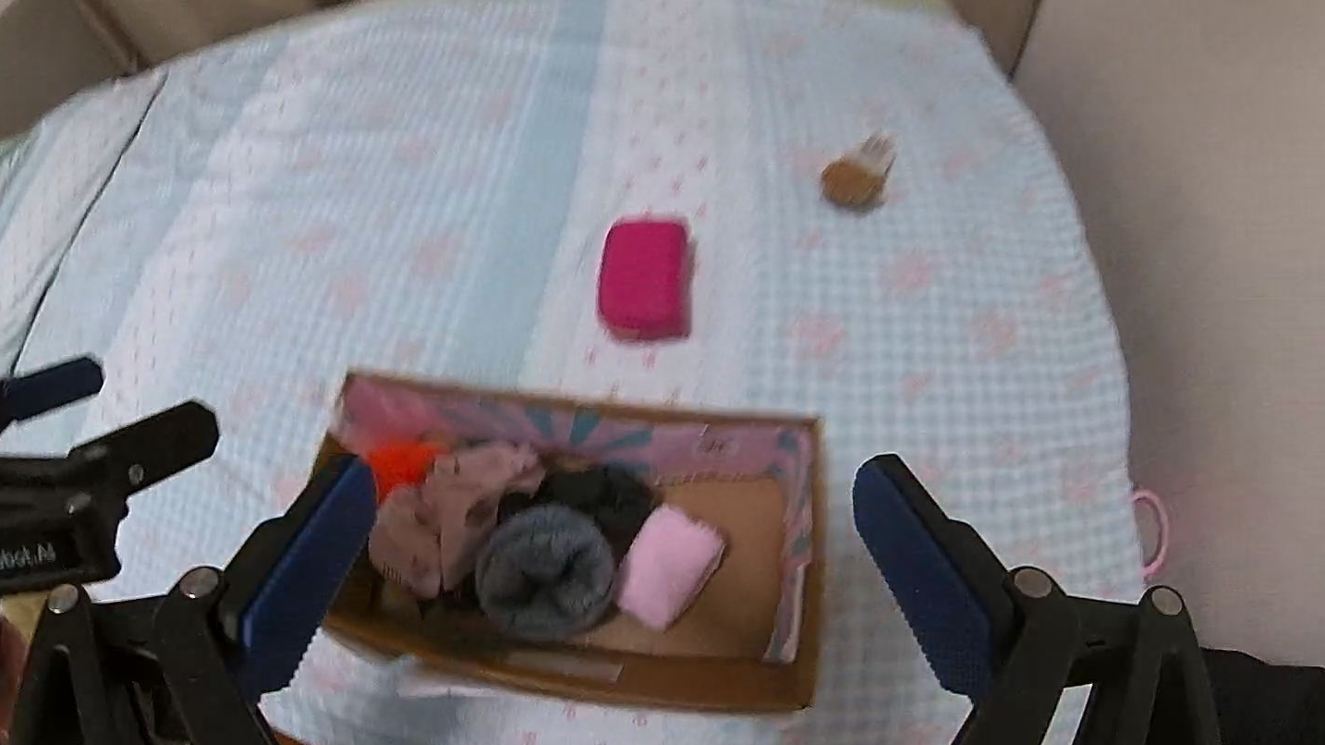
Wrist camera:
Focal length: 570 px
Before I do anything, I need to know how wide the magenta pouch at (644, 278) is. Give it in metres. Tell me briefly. About 0.074 metres across.
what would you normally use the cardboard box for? holding or storing things
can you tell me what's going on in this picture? a robot gripper is over an open cardboard box of soft, fuzzy-looking items on a pastel patterned cloth, with a bright pink item and a small brown and whitish thing lying outside the box.
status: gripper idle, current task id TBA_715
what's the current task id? the current task id is TBA_715.
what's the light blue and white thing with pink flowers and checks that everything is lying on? a patterned cloth, like a bedsheet
